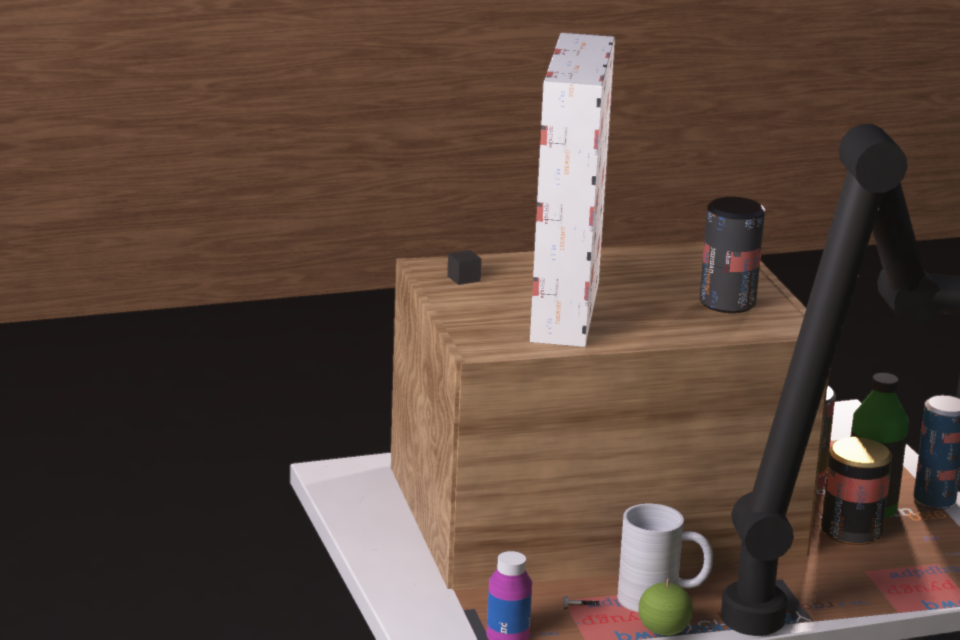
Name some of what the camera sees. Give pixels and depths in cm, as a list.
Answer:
- mug (655, 552): 251.5 cm
- can (939, 454): 277.0 cm

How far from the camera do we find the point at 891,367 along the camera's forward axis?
15.325 feet

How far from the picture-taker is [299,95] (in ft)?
15.46

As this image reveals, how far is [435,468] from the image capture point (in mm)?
2600

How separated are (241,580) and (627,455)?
4.462ft

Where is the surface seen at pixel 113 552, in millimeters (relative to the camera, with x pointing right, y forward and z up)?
(-618, 3838, -392)

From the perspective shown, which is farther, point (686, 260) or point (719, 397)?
point (686, 260)

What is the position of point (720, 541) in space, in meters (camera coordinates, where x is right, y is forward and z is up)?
(0.279, 2.640, -0.257)

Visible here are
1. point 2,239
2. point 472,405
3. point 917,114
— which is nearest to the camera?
point 472,405

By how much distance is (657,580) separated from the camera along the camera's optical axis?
2529 mm

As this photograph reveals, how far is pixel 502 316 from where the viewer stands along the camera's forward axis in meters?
2.59

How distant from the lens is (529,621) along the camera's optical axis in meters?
2.48

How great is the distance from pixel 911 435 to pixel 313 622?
1341mm

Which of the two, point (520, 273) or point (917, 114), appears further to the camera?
point (917, 114)

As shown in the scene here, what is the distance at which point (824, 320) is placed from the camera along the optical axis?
7.811 ft

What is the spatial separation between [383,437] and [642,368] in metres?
1.80

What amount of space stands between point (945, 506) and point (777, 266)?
7.845ft

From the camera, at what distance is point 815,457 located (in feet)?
8.62
